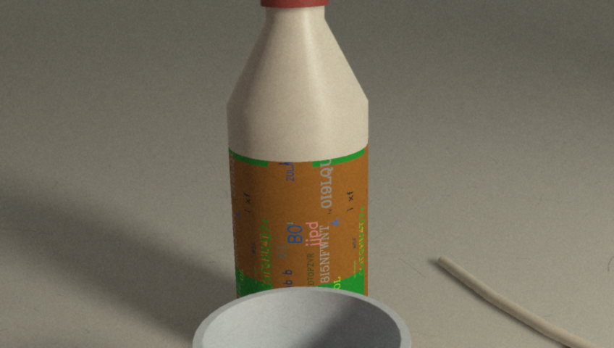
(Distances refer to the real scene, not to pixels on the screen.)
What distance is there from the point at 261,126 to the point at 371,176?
0.345 metres

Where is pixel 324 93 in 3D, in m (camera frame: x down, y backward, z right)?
(-0.034, -0.316, 0.007)

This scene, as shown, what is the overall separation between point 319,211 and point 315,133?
0.115 ft

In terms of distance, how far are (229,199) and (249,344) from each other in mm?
346

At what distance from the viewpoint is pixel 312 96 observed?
1.032 feet

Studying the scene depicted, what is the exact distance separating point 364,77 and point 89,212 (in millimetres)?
588

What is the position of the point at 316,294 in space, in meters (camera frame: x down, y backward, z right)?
(0.043, -0.266, 0.003)

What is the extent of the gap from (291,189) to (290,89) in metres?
0.043

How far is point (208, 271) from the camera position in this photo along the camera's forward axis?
477 mm

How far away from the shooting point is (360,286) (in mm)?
353

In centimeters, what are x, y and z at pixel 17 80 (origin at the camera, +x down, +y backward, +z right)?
(-14.1, -113.0, -43.6)

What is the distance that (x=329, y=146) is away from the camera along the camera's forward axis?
0.319 meters

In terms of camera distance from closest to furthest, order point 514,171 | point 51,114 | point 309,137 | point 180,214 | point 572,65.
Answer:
point 309,137 → point 180,214 → point 514,171 → point 51,114 → point 572,65

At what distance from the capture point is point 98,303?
1.441ft

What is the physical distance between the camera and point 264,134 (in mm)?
317

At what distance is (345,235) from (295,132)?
55 millimetres

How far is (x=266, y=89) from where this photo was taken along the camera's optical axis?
31.7 centimetres

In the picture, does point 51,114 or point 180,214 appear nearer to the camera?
point 180,214

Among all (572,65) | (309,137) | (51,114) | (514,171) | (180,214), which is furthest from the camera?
(572,65)

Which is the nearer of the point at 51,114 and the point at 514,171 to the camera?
the point at 514,171

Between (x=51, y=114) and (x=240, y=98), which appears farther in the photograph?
(x=51, y=114)

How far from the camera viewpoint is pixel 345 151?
0.324 m

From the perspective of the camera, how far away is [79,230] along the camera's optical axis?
0.549 metres
